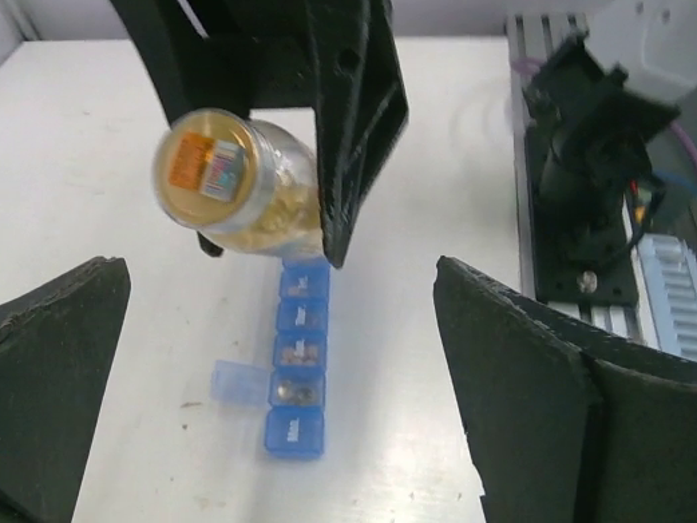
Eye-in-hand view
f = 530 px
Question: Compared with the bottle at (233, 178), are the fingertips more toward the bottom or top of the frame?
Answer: bottom

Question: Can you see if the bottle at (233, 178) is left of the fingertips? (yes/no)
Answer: yes

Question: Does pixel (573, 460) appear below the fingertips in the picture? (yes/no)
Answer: yes

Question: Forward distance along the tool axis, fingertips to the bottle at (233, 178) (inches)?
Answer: approximately 1.2 inches

